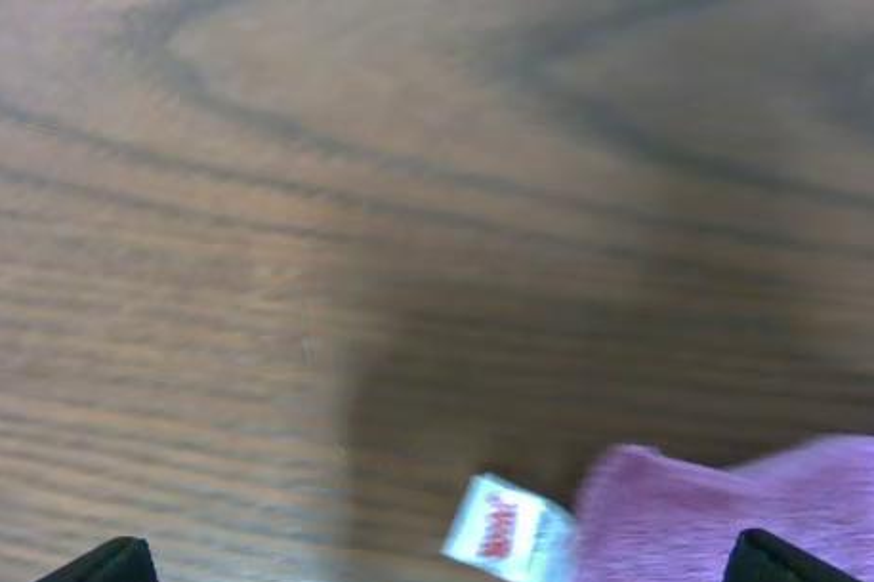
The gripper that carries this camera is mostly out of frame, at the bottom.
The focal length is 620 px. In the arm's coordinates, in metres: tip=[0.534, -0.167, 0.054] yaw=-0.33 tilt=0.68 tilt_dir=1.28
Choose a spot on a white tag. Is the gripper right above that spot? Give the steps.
White tag: pixel (510, 533)
Where the gripper would land: (432, 535)
Gap right in the picture ≈ 0.020 m
Gap up in the picture ≈ 0.000 m
Picture right, in the arm's axes = (cos(yaw), sin(yaw)) = (cos(-0.33), sin(-0.33)) = (0.946, -0.324)
Picture up, in the arm's axes = (-sin(yaw), cos(yaw)) = (0.324, 0.946)
Move = gap right · picture right + gap up · picture up = 0.020 · (0.946, -0.324) + 0.000 · (0.324, 0.946) = (0.019, -0.006) m
Target = tip + move = (0.534, -0.167) + (0.019, -0.006) = (0.553, -0.173) m
Length of the move = √(0.019² + (-0.006)²) = 0.01992 m
Lined up (within 0.02 m)? 0.01992 < 0.02, so yes
